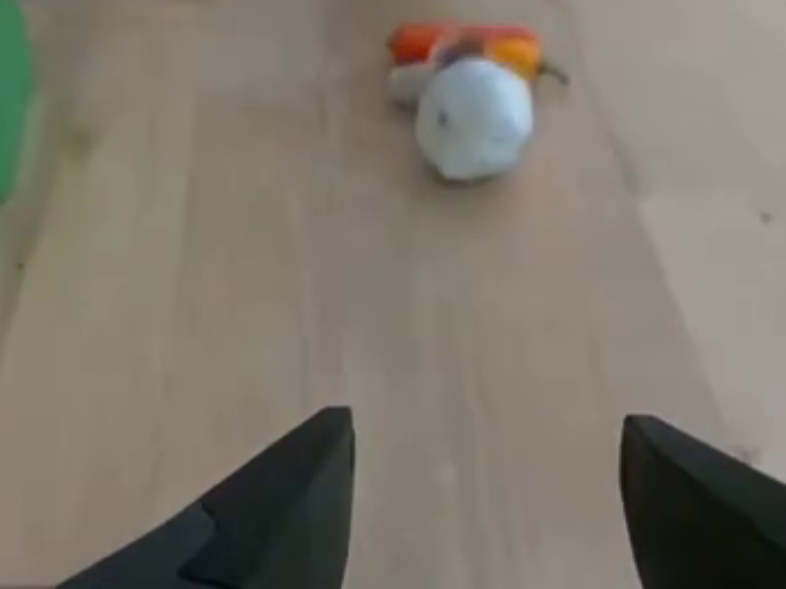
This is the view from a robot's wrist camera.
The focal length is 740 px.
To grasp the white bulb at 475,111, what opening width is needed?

36 millimetres.

